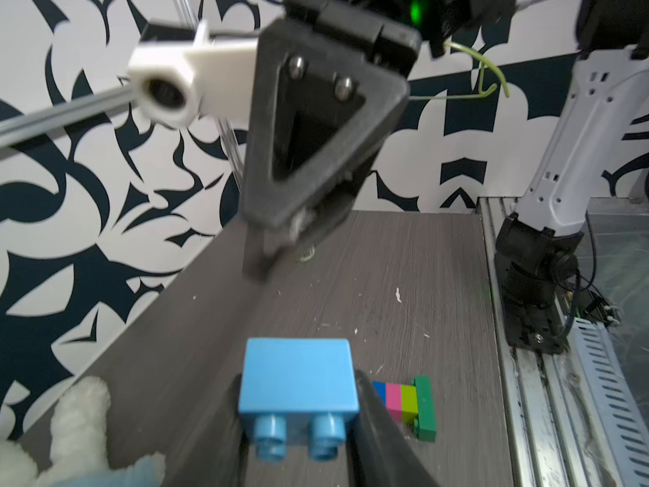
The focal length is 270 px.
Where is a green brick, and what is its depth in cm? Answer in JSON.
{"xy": [426, 435], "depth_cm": 33.2}
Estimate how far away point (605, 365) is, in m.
0.36
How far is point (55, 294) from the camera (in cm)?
53.7
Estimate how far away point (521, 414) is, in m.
0.34
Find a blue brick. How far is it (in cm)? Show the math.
Pixel: (299, 406)
Edges: (239, 399), (357, 399)
Size in the image = 357 - 239 = 118 px
Physical size ≈ 3.1 cm
Distance = focal length × physical size / size in the image = 270 × 3.1 / 118 = 7.1 cm
